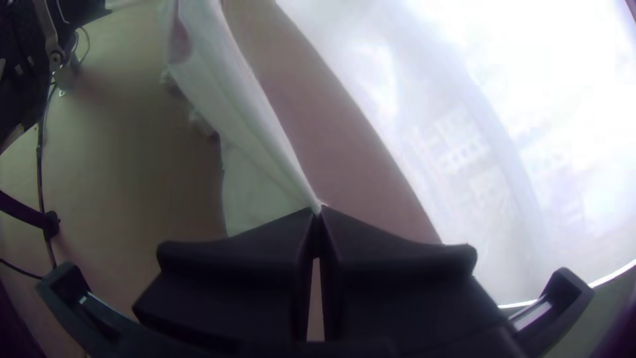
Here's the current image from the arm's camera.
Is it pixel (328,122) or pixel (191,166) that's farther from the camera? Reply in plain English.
It would be pixel (328,122).
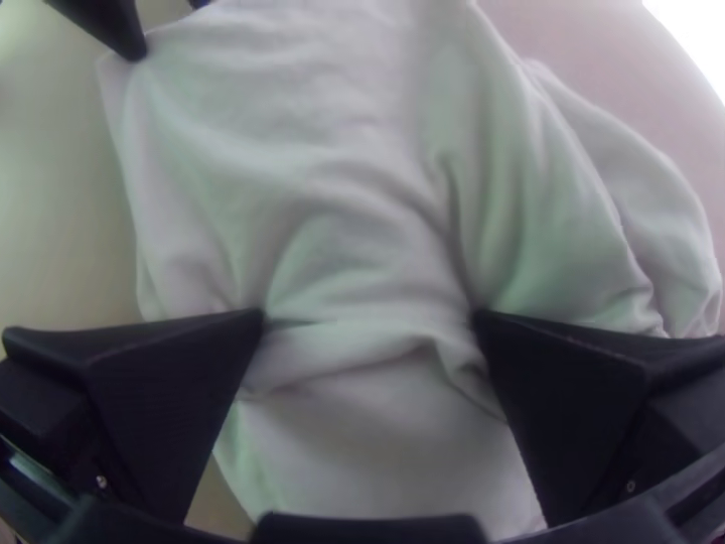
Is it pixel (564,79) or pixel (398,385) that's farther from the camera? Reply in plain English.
It would be pixel (564,79).
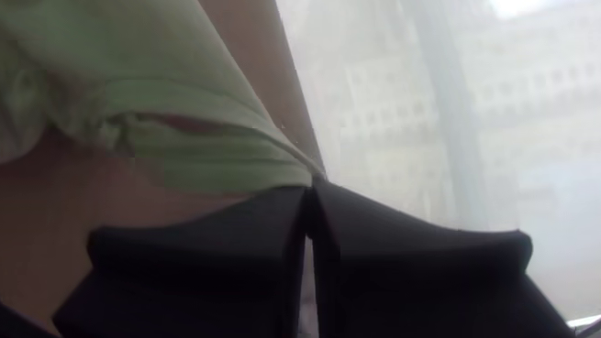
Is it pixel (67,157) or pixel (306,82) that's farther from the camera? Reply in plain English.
It would be pixel (306,82).
